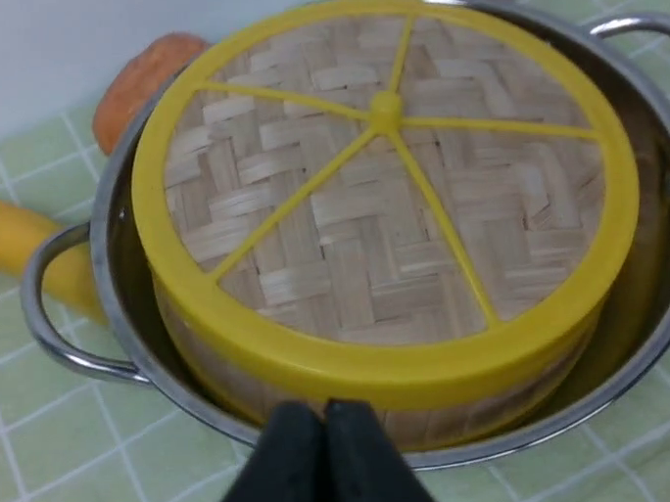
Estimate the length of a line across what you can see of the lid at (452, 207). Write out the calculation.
Actual span ≈ 19.9 cm
Edges: (133, 175), (633, 226)
Apparent span = √((633 - 133)² + (226 - 175)²) = 503 px
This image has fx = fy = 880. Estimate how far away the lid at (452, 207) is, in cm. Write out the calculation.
Distance = focal length × actual span / apparent span = 880 × 19.9 / 503 = 34.8 cm
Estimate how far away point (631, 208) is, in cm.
35.4
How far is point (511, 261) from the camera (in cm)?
33.2
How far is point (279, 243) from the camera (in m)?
0.332
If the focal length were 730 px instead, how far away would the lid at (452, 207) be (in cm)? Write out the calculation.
Distance = focal length × actual span / apparent span = 730 × 19.9 / 503 = 28.9 cm
